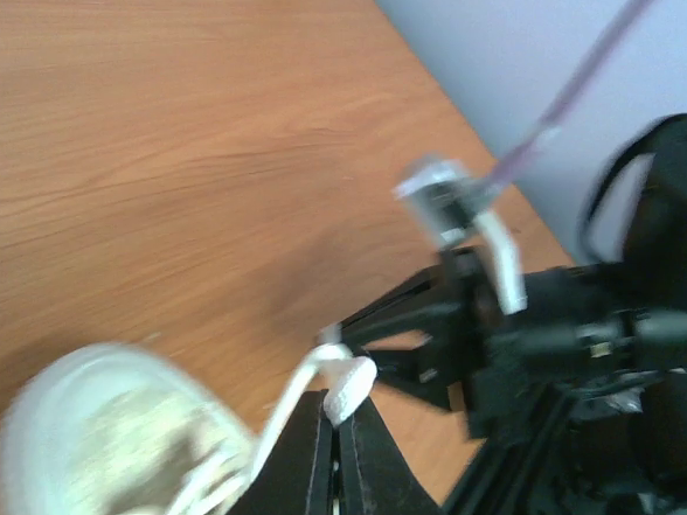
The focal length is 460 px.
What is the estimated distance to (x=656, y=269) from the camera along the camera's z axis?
186 millimetres

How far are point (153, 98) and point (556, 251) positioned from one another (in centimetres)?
49.3

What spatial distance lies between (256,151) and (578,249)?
0.473 m

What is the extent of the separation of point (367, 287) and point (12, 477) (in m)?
0.261

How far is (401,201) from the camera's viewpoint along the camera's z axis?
460 millimetres

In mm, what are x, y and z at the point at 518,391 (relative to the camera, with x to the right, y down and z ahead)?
(77, 60, 204)

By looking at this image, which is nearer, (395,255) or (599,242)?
(395,255)

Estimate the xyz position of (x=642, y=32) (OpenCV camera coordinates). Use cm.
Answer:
(34.9, -26.4, 53.5)

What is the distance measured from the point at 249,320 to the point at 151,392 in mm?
105

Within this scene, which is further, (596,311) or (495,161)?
(495,161)

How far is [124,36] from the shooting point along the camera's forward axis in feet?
1.201

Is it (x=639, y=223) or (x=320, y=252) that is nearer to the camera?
(x=639, y=223)

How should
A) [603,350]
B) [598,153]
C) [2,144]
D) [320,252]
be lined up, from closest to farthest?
[603,350] < [2,144] < [320,252] < [598,153]

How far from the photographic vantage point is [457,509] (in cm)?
33.3

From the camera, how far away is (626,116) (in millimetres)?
573

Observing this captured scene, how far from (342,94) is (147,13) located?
202 mm

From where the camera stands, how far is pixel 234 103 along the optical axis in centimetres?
39.9

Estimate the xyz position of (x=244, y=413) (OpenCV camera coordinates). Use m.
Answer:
(-0.061, 0.096, 0.280)

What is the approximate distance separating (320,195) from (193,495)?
26.5 centimetres

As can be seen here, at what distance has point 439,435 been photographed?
35.5 cm

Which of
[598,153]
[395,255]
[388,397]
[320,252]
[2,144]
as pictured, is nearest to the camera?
[2,144]

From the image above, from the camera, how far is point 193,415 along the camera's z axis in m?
0.219

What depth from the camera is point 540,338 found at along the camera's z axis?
0.213 metres
